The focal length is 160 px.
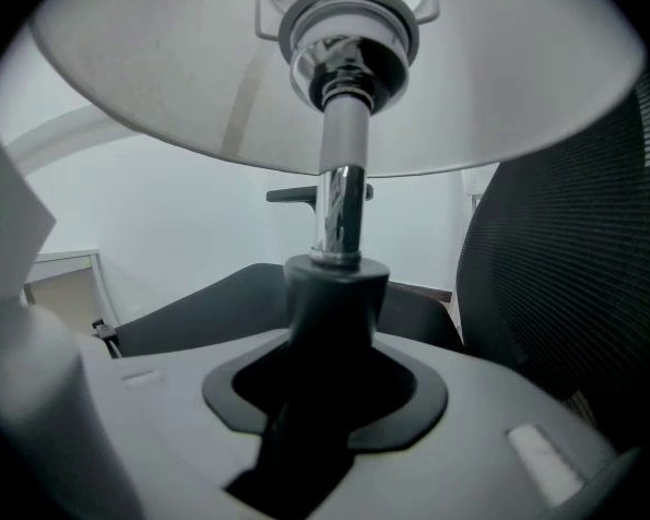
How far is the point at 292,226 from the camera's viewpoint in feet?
3.308

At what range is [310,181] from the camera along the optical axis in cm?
103.5

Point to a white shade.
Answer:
(140, 74)

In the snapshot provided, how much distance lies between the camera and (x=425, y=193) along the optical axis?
2.640 feet

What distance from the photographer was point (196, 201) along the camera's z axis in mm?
690

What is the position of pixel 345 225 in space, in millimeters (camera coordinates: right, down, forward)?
(9, -15, 69)

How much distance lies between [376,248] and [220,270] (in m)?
0.987

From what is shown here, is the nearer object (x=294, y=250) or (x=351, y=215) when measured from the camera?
(x=351, y=215)

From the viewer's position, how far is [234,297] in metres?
0.271

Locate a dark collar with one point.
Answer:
(331, 292)

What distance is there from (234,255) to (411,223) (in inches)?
41.29

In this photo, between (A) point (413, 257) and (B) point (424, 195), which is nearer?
(B) point (424, 195)

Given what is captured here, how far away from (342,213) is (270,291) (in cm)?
24.9

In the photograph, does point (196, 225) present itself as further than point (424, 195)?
No

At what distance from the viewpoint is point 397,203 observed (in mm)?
934

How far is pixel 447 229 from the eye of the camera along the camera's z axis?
782 millimetres

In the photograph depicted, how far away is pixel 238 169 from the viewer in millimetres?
798

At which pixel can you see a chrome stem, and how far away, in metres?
(342,192), 0.066 metres

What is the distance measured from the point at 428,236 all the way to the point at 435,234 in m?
0.041

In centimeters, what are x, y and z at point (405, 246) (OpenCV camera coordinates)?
(51.6, -8.4, 98.4)
